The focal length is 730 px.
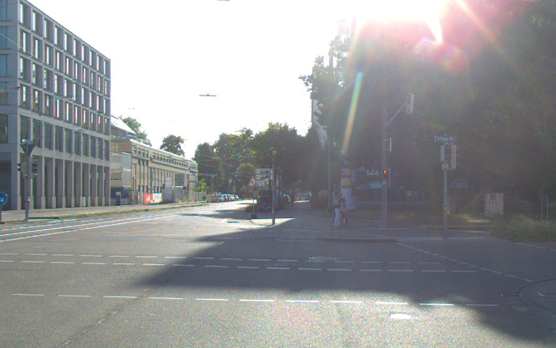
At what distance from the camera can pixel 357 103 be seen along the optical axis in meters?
50.3

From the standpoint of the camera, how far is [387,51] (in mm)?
45292

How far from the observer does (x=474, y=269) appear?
1636cm

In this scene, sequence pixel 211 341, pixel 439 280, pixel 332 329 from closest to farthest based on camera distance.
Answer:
pixel 211 341
pixel 332 329
pixel 439 280

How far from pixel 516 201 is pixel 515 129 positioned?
31.5m

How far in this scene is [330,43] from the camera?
170 feet

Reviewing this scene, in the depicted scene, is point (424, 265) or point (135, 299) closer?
point (135, 299)

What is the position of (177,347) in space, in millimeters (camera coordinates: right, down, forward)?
(-1031, 1710, 7627)

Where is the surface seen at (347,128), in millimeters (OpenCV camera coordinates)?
(4537, -2789, 47444)

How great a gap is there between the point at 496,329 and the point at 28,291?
725cm

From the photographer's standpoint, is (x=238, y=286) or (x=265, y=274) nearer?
(x=238, y=286)

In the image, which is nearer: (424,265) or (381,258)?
(424,265)

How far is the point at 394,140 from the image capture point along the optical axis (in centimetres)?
4429

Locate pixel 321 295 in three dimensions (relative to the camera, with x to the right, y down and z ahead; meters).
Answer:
(0.70, 1.88, 11.79)

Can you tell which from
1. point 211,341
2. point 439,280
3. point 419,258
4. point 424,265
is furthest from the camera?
point 419,258

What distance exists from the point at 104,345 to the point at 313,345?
219 centimetres

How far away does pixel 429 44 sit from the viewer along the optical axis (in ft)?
150

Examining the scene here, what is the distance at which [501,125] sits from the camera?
42.4 meters

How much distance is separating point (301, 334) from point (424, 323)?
180cm

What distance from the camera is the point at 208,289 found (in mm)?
12521

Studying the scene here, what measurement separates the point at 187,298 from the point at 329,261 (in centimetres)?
698

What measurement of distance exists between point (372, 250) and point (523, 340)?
12612 millimetres

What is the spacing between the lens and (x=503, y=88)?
41.0 m
